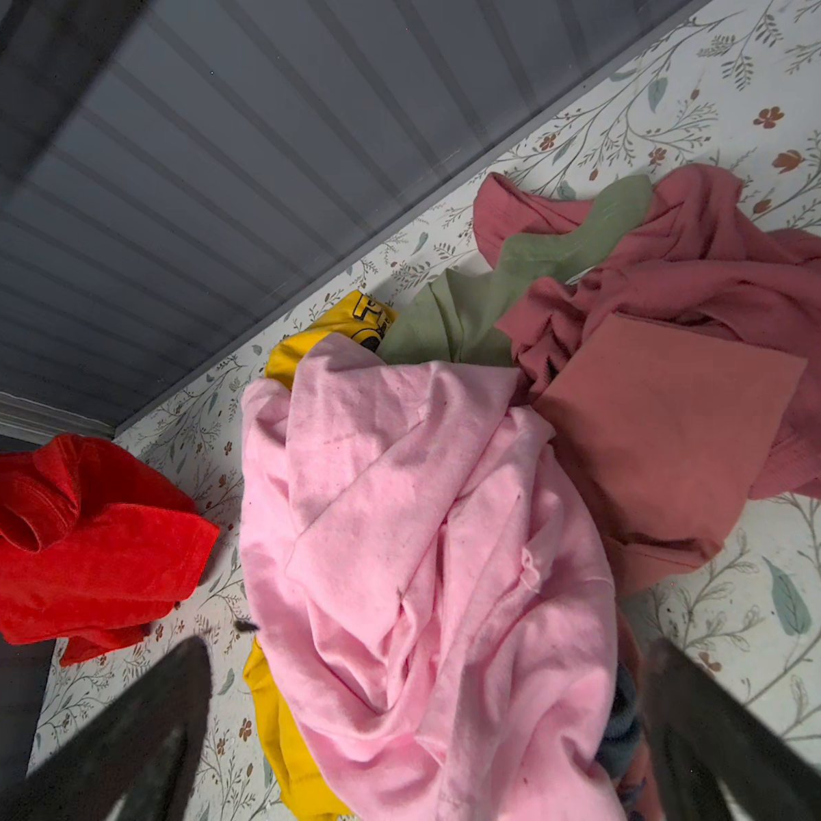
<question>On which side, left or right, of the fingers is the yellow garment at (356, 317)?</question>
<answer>left</answer>
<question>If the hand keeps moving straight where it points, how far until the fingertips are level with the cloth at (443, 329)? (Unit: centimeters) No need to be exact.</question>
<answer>29</answer>
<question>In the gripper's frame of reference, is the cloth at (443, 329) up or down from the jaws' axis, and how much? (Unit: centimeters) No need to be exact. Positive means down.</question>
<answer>3</answer>
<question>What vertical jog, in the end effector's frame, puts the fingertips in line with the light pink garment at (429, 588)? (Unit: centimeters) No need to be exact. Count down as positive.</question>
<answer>10</answer>
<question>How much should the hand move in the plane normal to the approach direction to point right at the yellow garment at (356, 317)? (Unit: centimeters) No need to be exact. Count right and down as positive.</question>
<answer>(-6, 3)</answer>
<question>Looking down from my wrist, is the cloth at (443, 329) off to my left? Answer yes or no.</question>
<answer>No</answer>
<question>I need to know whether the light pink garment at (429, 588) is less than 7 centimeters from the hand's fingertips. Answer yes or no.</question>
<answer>No</answer>
